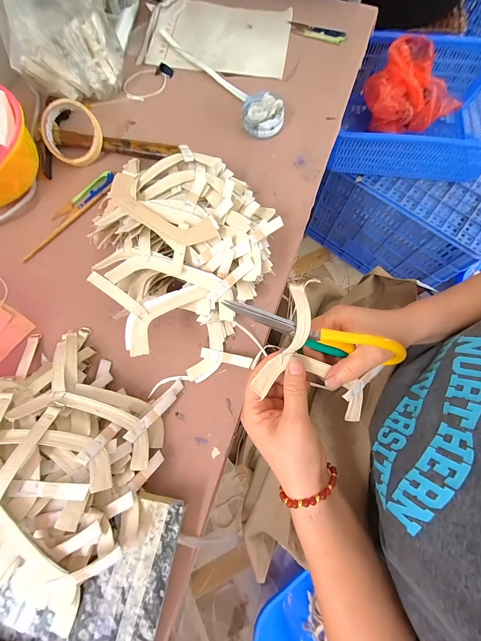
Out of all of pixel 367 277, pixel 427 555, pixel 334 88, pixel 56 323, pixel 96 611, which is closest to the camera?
pixel 427 555

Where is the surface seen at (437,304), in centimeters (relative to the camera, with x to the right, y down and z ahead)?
(21.7, -1.7, 29.0)

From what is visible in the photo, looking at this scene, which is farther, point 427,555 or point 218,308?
point 218,308

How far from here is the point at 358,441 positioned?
33.4 cm

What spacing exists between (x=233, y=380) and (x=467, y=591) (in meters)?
0.26

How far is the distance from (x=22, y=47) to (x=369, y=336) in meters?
0.62

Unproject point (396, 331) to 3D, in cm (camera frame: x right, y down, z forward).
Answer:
(15.7, 1.1, 26.6)

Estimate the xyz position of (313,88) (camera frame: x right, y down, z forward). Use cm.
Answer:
(13.6, -43.3, 49.1)

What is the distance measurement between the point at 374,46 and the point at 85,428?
3.973ft

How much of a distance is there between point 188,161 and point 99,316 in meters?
0.25

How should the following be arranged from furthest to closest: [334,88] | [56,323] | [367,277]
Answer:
[334,88], [367,277], [56,323]

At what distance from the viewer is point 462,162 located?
0.73 m

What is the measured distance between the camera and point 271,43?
20.63 inches

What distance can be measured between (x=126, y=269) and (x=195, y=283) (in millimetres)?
82

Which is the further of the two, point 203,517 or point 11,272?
point 11,272

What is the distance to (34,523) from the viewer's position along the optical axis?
24.7 centimetres

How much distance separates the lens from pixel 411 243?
889mm

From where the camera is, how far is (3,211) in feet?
1.32

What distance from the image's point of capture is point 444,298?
0.970 ft

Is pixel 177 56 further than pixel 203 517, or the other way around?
pixel 177 56

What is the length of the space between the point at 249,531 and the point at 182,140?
63.5 cm

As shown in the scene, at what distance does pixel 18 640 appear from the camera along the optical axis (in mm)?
257

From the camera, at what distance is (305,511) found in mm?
226
